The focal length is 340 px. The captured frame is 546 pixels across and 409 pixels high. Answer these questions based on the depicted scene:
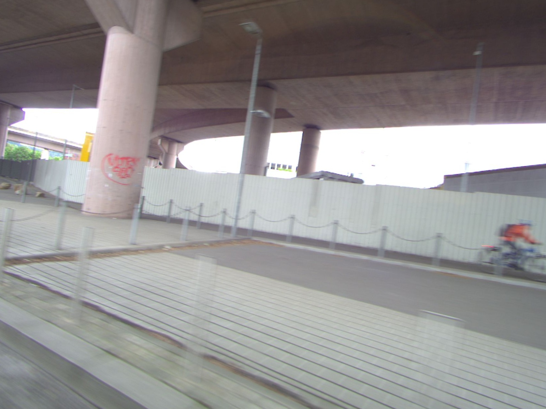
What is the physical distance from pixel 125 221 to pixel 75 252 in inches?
266

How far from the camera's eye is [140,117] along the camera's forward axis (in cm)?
1331

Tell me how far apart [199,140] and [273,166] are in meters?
24.5

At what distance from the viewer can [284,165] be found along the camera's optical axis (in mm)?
66118

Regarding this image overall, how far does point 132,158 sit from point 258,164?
11795 millimetres

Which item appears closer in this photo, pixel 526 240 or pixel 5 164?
pixel 526 240

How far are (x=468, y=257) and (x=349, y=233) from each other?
4.41m

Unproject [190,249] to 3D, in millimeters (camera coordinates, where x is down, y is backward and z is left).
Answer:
(1120, -8720, 2114)

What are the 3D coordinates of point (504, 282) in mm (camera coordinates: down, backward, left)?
(1902, -8329, -5881)

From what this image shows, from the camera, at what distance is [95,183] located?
12.8 metres

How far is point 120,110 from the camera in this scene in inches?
507

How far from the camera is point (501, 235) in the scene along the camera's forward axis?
31.2 feet

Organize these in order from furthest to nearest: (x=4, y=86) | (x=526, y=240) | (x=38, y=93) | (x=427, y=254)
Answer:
(x=4, y=86) > (x=38, y=93) > (x=427, y=254) > (x=526, y=240)

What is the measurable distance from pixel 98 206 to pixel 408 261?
11183mm

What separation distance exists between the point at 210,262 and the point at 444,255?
364 inches

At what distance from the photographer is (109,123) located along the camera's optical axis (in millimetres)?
12813

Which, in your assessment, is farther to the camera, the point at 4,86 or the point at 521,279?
the point at 4,86

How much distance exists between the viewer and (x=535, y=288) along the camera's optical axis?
804 cm

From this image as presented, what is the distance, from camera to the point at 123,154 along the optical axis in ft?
42.4

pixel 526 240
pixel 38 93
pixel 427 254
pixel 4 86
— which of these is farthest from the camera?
pixel 4 86

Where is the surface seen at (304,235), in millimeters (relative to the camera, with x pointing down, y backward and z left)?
(1315, -14729, -1396)

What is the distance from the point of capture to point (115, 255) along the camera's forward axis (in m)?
6.99

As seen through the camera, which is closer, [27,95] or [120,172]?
[120,172]
